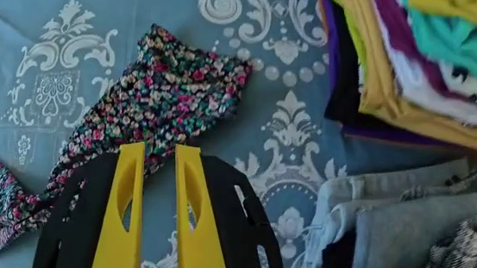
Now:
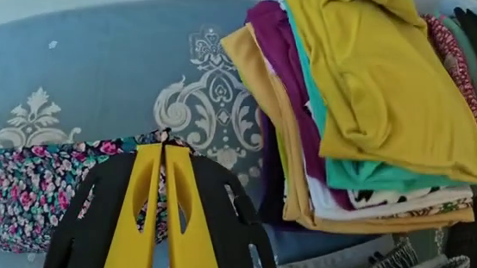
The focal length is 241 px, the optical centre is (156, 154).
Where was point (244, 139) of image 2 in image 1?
[305, 32]
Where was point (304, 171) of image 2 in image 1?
[386, 45]
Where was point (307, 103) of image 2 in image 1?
out of view
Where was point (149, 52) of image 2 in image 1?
out of view
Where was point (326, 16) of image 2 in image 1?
out of view
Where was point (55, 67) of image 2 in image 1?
out of view
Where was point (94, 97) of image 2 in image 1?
out of view
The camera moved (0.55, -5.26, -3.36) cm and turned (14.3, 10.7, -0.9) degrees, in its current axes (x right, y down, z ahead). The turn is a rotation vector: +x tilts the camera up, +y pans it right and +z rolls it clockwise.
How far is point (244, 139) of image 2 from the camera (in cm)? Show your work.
In image 1: (305, 32)
Lens distortion: too large to triangulate
Depth ≈ 31.1 cm
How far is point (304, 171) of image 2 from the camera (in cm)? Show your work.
In image 1: (386, 45)
Lens distortion: too large to triangulate
Depth ≈ 18.5 cm
